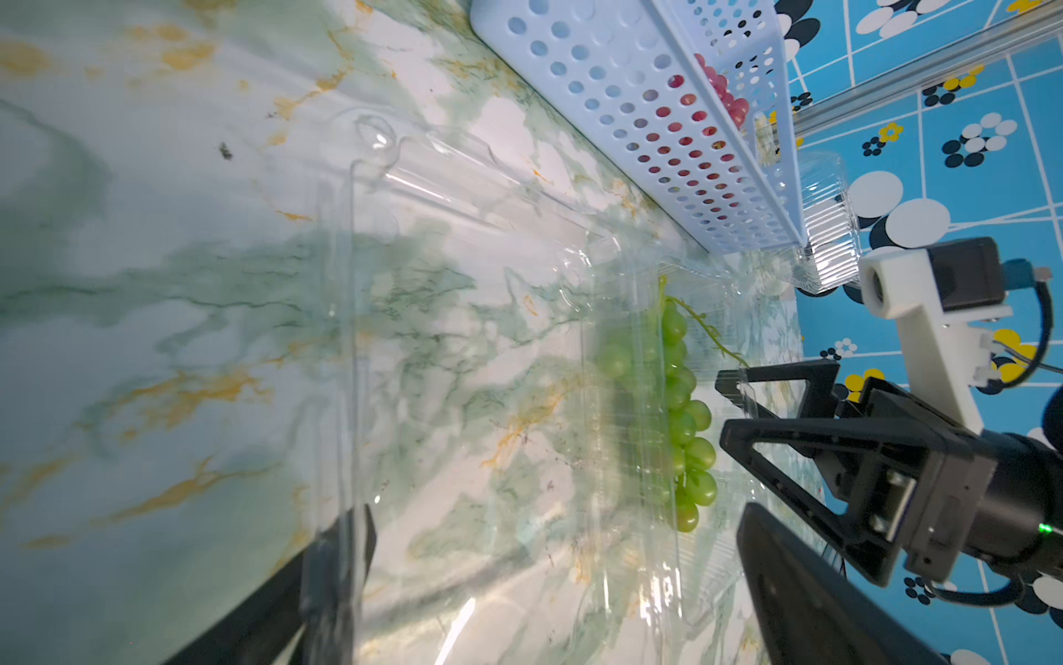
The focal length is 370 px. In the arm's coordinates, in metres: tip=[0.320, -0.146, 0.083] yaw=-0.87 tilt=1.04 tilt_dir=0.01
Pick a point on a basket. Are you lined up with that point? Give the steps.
Basket: pixel (603, 56)
Going straight down, the gripper lands at: (412, 489)
Error right in the image ≈ 0.055 m
Error up in the image ≈ 0.192 m
Image right, in the arm's axes = (cos(yaw), sin(yaw)) = (cos(-0.87), sin(-0.87)) = (0.645, -0.764)
Image up, in the arm's axes = (-sin(yaw), cos(yaw)) = (0.764, 0.645)
Move = error right × image right + error up × image up = 0.055 × (0.645, -0.764) + 0.192 × (0.764, 0.645) = (0.182, 0.082) m
New position = tip + move = (0.320, -0.146) + (0.182, 0.082) = (0.502, -0.064) m
Length of the move = √(0.182² + 0.082²) = 0.200 m
Lined up (within 0.02 m)? 0.200 ≥ 0.02, so no
